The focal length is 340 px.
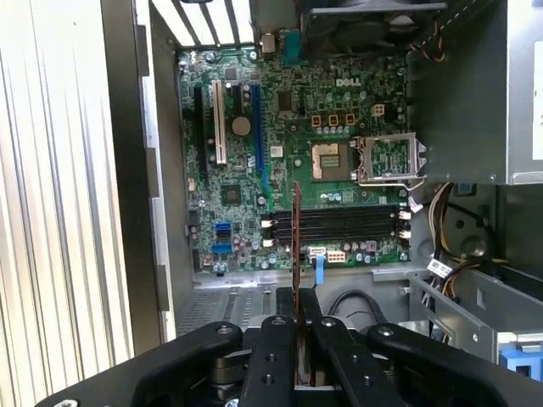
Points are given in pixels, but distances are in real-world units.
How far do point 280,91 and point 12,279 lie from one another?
37.9 cm

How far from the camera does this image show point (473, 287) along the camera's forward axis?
338 mm

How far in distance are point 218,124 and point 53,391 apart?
380 mm

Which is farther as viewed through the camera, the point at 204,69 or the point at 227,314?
the point at 204,69

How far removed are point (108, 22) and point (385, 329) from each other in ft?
0.738

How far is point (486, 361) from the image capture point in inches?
3.54

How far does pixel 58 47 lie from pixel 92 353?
35.4 centimetres

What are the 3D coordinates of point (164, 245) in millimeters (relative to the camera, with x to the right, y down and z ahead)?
(-72, 25, 223)

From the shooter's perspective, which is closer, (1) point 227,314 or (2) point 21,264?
(1) point 227,314

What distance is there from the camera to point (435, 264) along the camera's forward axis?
35.8 cm

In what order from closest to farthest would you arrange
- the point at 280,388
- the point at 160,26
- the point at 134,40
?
the point at 280,388
the point at 134,40
the point at 160,26

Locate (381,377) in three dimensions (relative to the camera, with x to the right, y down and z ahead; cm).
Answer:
(2.6, 4.1, 8.0)

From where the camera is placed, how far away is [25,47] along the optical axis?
0.362 meters

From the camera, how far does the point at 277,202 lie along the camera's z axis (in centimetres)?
37.2

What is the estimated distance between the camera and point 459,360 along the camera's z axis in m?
0.091

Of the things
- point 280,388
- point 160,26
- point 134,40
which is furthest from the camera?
point 160,26

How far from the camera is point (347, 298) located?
0.399m

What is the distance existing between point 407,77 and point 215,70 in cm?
21.1

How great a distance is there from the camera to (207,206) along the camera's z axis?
372mm

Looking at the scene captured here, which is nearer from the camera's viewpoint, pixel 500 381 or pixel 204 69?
pixel 500 381

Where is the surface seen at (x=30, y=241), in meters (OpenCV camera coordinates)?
(-0.281, 0.039, 0.386)

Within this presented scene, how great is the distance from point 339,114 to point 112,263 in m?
0.310

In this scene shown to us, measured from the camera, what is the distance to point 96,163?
1.236 ft
